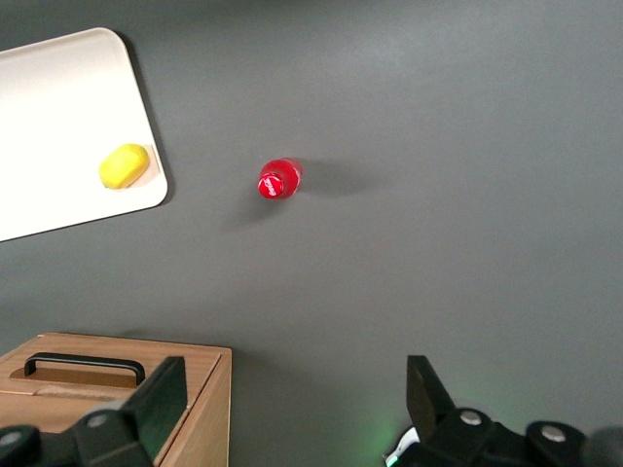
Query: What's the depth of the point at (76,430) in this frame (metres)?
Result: Looks like 0.094 m.
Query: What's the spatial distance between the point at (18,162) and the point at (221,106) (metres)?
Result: Straight line: 0.329 m.
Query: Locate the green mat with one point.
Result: The camera can't see the green mat from here.
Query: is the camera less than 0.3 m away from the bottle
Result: nope
